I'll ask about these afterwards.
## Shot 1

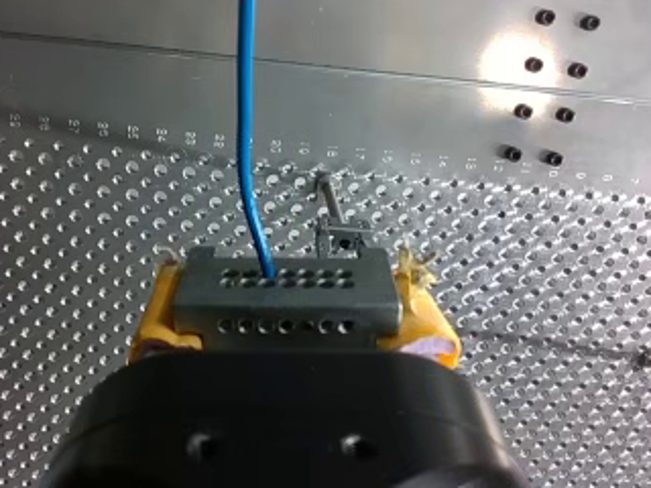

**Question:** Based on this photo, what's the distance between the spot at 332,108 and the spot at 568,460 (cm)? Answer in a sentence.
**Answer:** The distance is about 37.2 cm.

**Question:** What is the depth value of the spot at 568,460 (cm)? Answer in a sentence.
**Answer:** The spot at 568,460 sits about 54.8 cm away.

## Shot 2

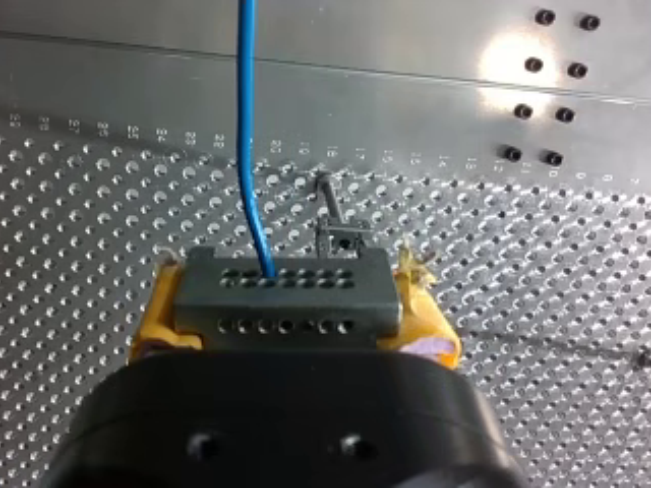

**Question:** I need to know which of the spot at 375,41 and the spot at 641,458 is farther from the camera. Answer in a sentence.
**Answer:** The farther one is the spot at 641,458.

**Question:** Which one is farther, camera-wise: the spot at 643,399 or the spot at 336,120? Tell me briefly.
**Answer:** The spot at 643,399, by depth.

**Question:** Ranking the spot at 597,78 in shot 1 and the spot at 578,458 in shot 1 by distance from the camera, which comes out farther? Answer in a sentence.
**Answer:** The spot at 578,458 in shot 1 is farther.

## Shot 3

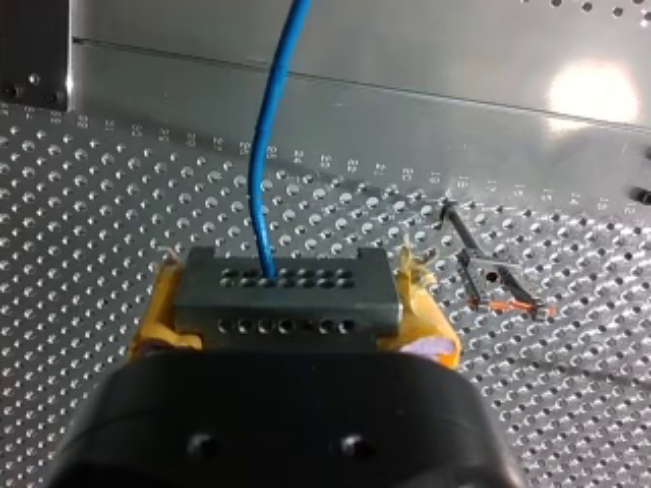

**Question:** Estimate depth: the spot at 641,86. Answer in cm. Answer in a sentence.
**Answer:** I'd say 42.8 cm.

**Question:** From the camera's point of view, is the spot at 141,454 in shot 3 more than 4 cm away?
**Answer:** yes

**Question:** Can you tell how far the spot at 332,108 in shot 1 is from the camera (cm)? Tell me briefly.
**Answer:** Around 42.8 cm.

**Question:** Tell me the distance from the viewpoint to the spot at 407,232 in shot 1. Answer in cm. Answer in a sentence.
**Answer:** Its depth is about 46.3 cm.

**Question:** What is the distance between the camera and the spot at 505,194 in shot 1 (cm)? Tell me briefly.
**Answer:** 45.9 cm, roughly.

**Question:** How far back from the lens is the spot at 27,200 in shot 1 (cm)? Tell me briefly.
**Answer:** 43.3 cm.

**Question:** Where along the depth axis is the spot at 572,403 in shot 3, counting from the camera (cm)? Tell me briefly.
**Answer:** Maybe 50.8 cm.

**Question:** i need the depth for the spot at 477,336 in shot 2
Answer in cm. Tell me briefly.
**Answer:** Estimated at 49.9 cm.

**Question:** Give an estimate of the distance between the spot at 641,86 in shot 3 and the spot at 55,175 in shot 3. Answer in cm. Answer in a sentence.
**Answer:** It comes to 42.1 cm.

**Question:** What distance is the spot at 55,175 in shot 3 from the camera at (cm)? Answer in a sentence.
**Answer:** The depth is 45.9 cm.

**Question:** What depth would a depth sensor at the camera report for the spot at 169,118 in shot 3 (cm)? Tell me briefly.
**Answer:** Roughly 44.2 cm from the viewpoint.

